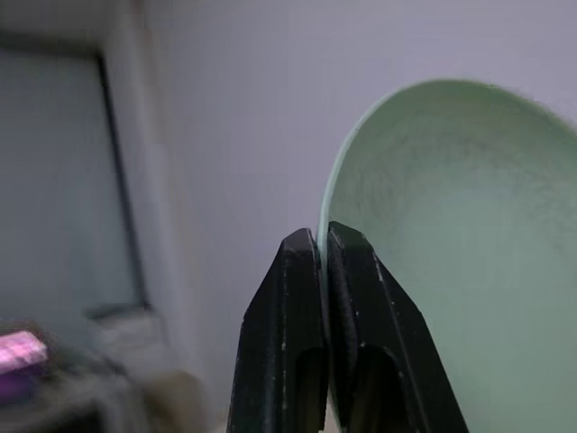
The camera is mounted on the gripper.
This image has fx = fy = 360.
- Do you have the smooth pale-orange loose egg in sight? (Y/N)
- N
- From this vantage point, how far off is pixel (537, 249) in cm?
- The depth is 15.6 centimeters.
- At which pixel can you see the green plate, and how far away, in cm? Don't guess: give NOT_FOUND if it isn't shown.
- (450, 261), 13.8 centimeters
